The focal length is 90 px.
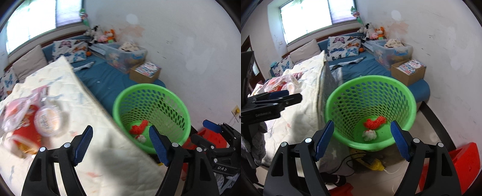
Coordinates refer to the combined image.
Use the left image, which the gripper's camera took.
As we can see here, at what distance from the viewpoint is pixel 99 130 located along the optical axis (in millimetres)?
186

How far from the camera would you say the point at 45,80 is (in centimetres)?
30.9

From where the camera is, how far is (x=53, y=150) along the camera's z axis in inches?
2.55

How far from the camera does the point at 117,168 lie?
0.137 meters

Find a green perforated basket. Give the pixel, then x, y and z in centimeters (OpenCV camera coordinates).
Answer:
(173, 96), at (21.3, -2.5, 32.7)

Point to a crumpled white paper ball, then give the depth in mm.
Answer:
(140, 137), 404 mm

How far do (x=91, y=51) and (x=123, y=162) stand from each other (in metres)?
1.574

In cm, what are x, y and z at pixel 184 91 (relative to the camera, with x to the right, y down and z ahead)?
(60.4, -11.0, 72.3)

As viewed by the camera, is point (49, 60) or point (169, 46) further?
point (49, 60)

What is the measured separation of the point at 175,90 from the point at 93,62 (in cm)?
99.9

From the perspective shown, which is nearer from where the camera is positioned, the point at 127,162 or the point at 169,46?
the point at 127,162

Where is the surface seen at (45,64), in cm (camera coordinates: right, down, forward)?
(-112.6, -56.9, 98.1)

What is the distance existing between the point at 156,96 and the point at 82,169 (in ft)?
1.209

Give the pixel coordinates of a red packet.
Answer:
(28,133)

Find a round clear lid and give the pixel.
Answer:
[47, 120]

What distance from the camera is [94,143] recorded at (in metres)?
0.167

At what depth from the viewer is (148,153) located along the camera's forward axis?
190 millimetres

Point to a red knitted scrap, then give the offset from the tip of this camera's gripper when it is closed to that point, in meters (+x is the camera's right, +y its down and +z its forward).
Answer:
(138, 127), offset (0.095, 0.092, 0.328)

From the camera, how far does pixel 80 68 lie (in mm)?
952

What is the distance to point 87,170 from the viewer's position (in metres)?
0.128

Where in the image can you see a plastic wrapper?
(17, 110)

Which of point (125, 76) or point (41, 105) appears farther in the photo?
point (125, 76)

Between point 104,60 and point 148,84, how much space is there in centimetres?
99.2
